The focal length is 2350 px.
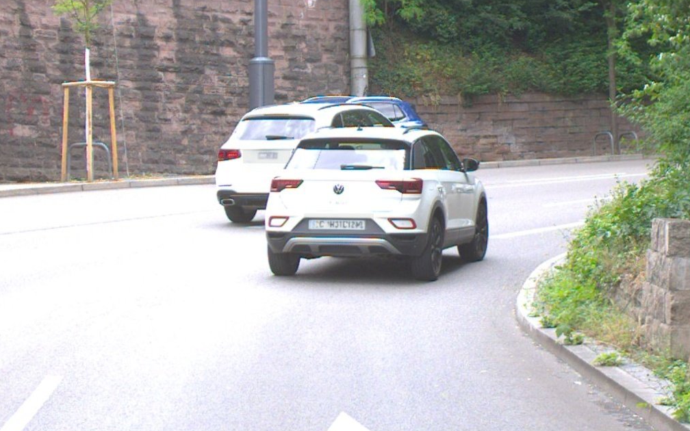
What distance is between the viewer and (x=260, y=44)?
48.7 metres

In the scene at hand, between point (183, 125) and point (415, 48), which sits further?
point (415, 48)

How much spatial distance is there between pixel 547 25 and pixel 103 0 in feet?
48.6

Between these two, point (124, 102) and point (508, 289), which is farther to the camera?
point (124, 102)

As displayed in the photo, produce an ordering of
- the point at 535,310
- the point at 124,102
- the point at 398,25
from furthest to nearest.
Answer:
1. the point at 398,25
2. the point at 124,102
3. the point at 535,310

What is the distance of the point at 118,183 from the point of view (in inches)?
1575

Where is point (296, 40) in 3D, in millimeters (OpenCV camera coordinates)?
(-1018, -3664, 49387)

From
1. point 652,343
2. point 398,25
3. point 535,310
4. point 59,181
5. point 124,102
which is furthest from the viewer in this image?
point 398,25

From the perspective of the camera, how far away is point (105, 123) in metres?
42.6

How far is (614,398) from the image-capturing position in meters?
14.9

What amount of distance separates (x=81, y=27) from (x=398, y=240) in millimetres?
23019

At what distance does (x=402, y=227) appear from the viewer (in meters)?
23.2

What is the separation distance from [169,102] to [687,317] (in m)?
31.7

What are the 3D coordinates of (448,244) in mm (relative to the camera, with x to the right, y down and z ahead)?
(1054, 294, 24096)

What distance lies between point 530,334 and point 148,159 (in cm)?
2739

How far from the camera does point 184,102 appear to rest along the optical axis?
4716 cm

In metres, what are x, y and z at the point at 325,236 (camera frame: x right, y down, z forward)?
(-0.20, 0.21, 23.50)

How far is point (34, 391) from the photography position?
1449 centimetres

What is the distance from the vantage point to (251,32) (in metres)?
48.6

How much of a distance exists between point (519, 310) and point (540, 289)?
2.45m

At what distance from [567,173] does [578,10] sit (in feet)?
34.9

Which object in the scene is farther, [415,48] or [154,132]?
[415,48]

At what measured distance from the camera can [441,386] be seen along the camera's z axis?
50.0ft
